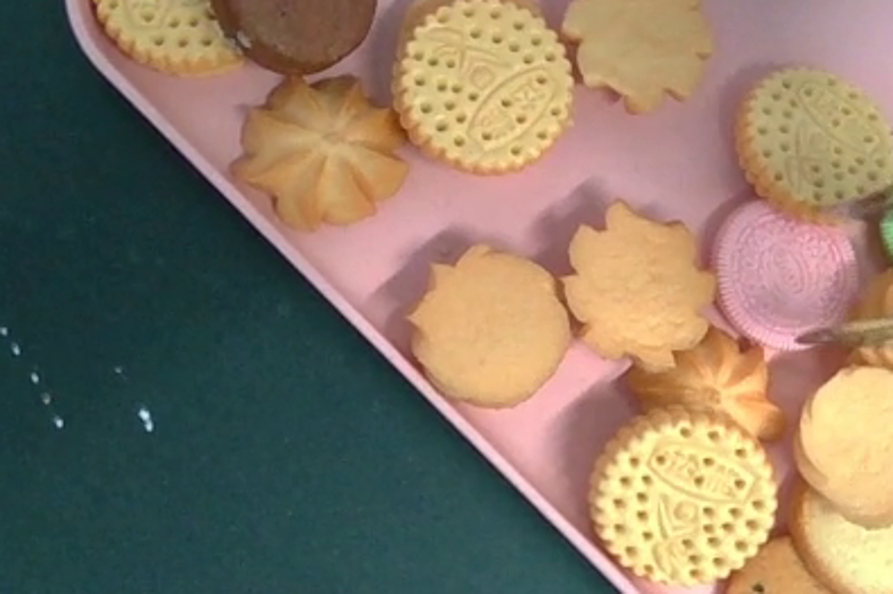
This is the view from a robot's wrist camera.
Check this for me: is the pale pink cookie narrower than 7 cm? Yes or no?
yes

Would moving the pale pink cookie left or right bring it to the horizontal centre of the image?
left

